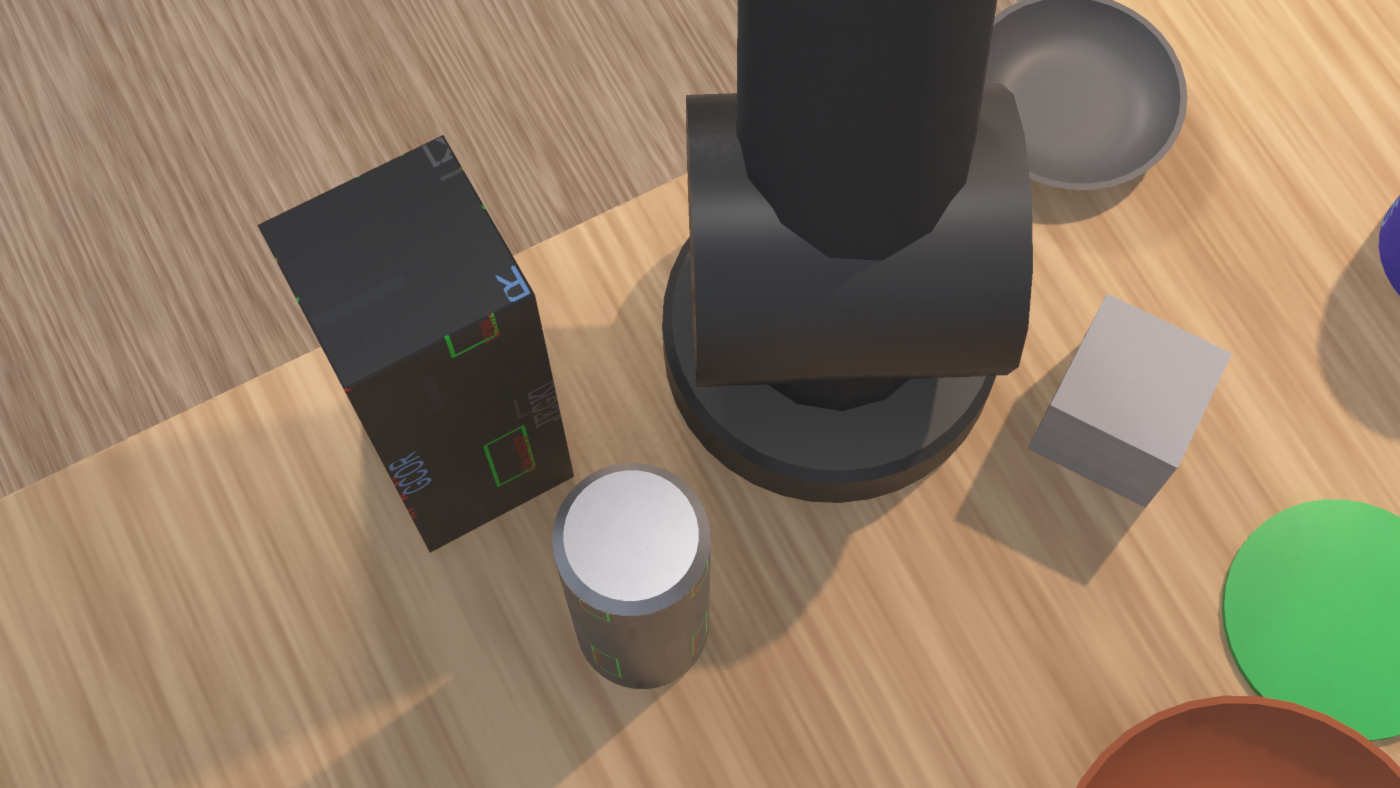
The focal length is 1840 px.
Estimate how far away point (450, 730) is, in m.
0.722
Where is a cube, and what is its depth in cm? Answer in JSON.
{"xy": [1130, 401], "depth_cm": 71.2}
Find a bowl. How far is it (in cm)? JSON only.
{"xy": [1088, 89], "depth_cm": 81.5}
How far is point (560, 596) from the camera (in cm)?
74.0
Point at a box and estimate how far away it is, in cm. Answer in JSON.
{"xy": [429, 338], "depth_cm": 57.2}
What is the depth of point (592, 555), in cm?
60.8
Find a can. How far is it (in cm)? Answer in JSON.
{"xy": [635, 573], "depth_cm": 60.6}
